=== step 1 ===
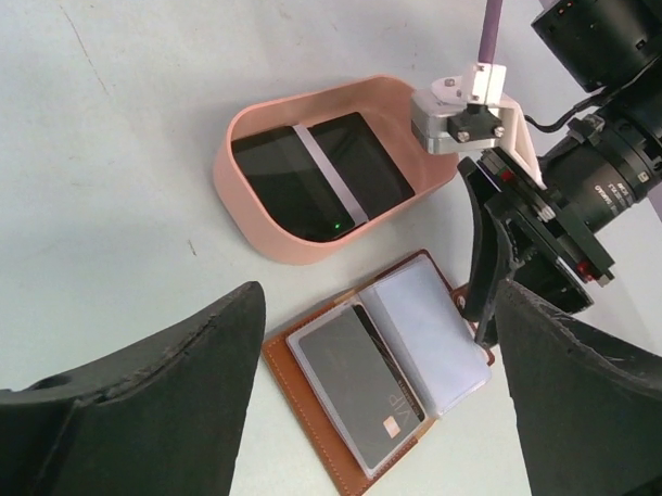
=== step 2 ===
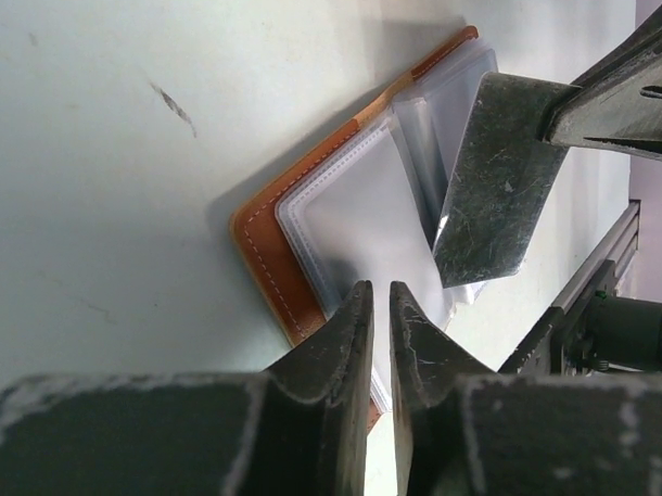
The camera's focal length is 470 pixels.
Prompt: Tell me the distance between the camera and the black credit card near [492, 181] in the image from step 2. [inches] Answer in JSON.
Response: {"value_in": 7.0}

